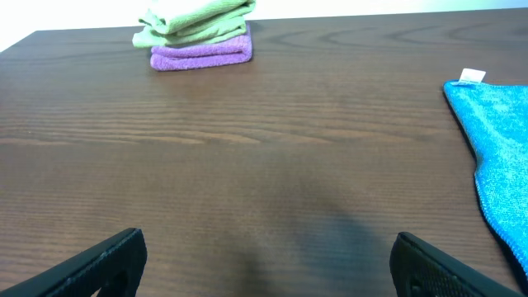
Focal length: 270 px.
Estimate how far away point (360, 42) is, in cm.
43.7
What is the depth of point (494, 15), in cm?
47.7
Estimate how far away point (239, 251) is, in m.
0.205
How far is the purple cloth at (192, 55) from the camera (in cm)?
40.8
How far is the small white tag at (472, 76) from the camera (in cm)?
34.0
